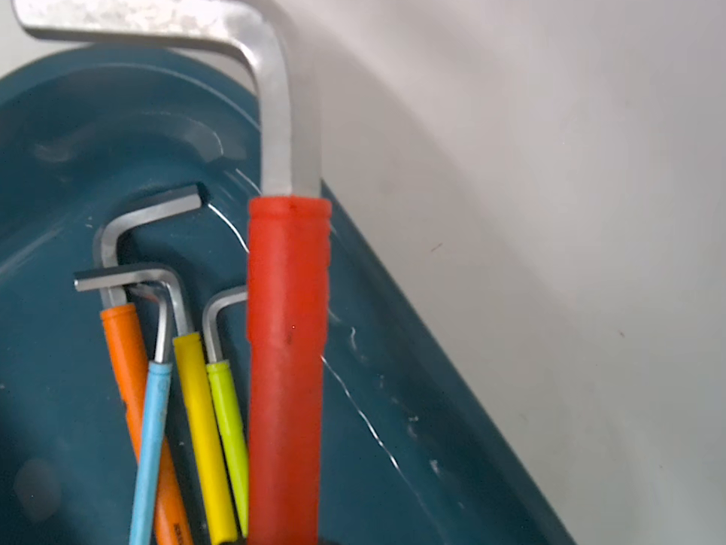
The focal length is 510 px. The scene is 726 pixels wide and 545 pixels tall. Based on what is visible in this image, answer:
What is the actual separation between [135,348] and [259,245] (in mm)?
101

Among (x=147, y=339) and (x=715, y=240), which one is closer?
(x=147, y=339)

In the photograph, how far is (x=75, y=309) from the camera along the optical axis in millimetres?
162

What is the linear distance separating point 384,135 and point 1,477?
181 mm

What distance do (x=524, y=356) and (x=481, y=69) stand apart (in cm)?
10.8

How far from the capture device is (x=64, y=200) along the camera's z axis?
16.1 centimetres

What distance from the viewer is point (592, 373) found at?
8.63 inches

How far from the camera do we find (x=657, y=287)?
23.1 centimetres

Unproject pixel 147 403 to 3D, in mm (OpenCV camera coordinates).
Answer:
(-68, 39, 149)

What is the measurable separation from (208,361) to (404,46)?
0.14m

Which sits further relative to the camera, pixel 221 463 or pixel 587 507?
pixel 587 507

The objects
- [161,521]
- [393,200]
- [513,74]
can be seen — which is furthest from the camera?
[513,74]

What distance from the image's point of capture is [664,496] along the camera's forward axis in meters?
0.22

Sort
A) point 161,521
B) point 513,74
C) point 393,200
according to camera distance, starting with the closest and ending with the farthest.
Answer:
point 161,521 < point 393,200 < point 513,74

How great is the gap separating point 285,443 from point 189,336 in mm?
98

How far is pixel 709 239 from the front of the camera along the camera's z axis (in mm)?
240

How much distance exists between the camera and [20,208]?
0.15 meters

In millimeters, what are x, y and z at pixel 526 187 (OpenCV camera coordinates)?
(62, -31, 219)

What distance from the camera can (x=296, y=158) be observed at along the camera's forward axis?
8.3 centimetres

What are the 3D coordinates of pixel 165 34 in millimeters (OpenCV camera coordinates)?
(-34, -38, 83)

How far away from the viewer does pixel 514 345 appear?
0.692ft

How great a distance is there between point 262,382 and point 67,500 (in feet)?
0.42

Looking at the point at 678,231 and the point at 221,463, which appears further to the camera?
the point at 678,231
